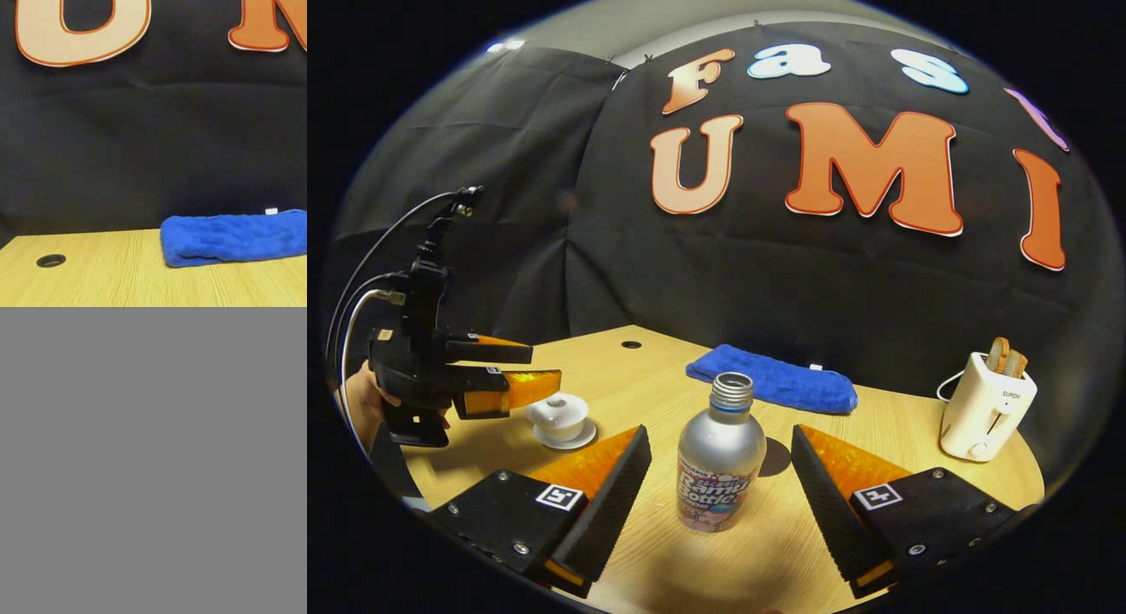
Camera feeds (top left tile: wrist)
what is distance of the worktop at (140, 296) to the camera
37.3 cm
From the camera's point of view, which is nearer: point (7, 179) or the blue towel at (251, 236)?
The blue towel at (251, 236)
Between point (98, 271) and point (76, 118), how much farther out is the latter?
11.8 cm
